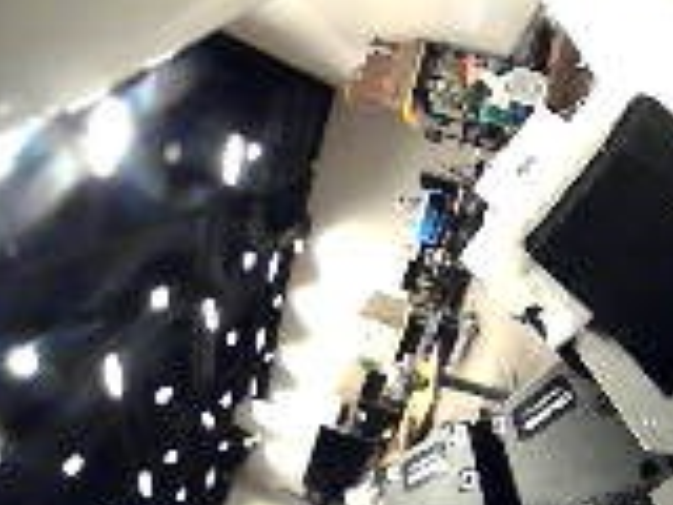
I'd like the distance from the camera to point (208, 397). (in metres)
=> around 5.73 m
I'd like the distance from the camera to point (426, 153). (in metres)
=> around 5.05 m
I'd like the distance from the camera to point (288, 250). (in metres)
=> around 6.36 m
